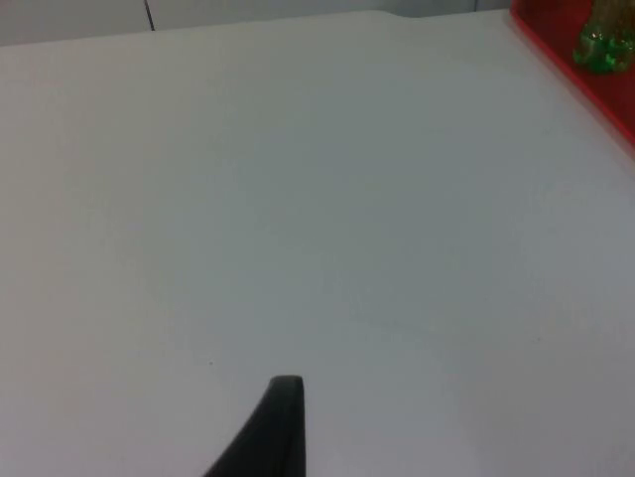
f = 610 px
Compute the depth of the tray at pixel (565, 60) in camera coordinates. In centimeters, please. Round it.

From where the picture was taken, the tray at pixel (565, 60) is about 66 centimeters away.

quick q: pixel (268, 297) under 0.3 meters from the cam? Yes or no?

no

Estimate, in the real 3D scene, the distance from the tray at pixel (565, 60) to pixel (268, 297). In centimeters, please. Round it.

The tray at pixel (565, 60) and pixel (268, 297) are 43 centimeters apart.

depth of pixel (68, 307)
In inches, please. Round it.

Pixel (68, 307) has a depth from the camera of 19 inches.

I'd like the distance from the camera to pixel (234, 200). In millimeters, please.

Pixel (234, 200) appears at a camera distance of 548 millimeters.

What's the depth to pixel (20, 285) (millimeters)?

From where the picture was taken, pixel (20, 285) is about 491 millimeters away.

